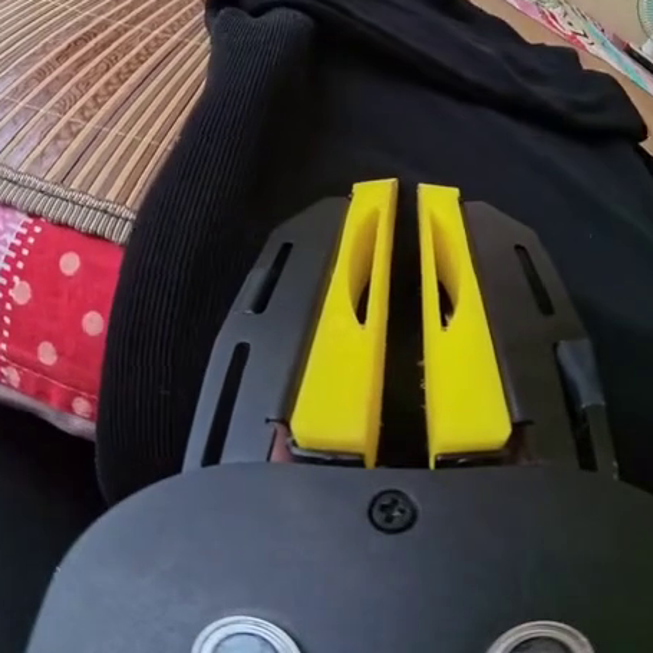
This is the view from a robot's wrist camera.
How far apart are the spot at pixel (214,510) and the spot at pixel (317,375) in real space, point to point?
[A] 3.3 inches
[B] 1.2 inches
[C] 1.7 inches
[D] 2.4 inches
B
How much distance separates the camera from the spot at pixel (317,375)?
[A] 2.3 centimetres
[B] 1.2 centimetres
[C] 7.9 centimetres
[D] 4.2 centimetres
C
